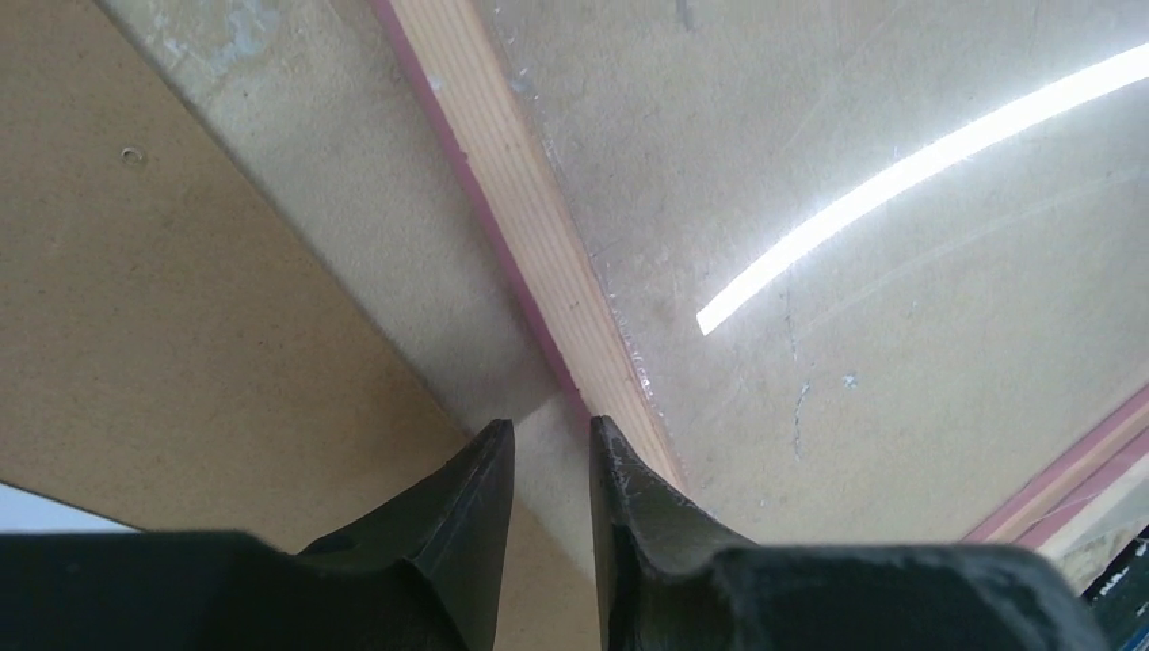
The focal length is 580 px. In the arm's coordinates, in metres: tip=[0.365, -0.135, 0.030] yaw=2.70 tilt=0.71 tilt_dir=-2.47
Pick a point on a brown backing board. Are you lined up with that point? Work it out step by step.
Brown backing board: at (217, 406)
Spot straight below the gripper: (534, 409)
Error right in the image ≈ -0.075 m
Error up in the image ≈ 0.012 m
Image right, in the arm's axes = (cos(yaw), sin(yaw)) = (cos(2.70), sin(2.70)) = (-0.904, 0.427)
Image up, in the arm's axes = (-sin(yaw), cos(yaw)) = (-0.427, -0.904)
Move = error right × image right + error up × image up = -0.075 × (-0.904, 0.427) + 0.012 × (-0.427, -0.904) = (0.063, -0.043) m
Goal = tip + move = (0.365, -0.135) + (0.063, -0.043) = (0.428, -0.178) m
Length of the move = √(0.063² + (-0.043)²) = 0.076 m
Lined up (within 0.02 m)? 0.076 ≥ 0.02, so no
